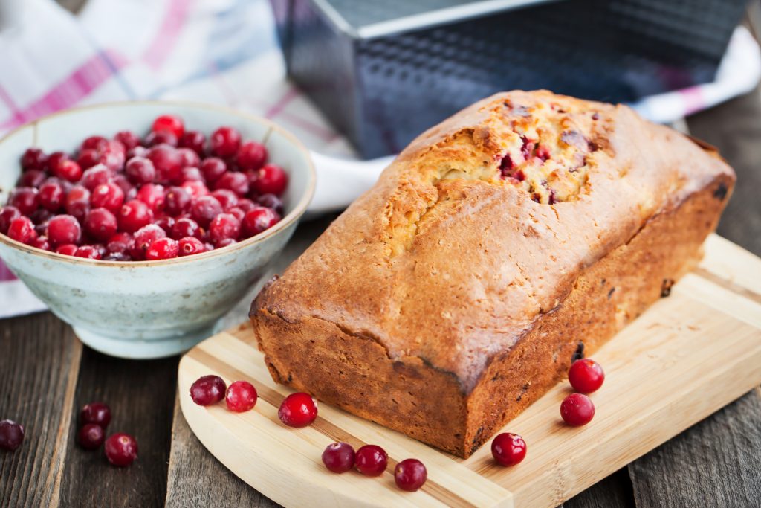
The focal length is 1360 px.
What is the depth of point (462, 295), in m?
0.557
